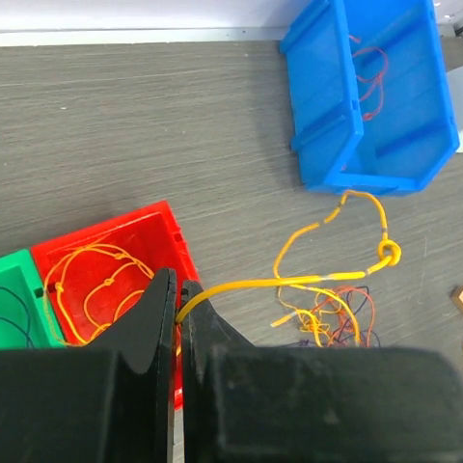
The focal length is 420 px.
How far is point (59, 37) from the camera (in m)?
0.441
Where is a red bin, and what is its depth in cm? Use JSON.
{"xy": [169, 227], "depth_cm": 35.8}
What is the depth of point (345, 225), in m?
0.529
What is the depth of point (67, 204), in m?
0.409
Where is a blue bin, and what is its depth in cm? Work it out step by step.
Position in the image: (323, 96)
Edges: (291, 104), (448, 86)
Size in pixels = √((448 - 291)² + (104 - 86)²) = 158 px
Actual size ≈ 17.7 cm
Distance = focal length · actual size / size in pixels = 420 · 17.7 / 158 = 47.1 cm
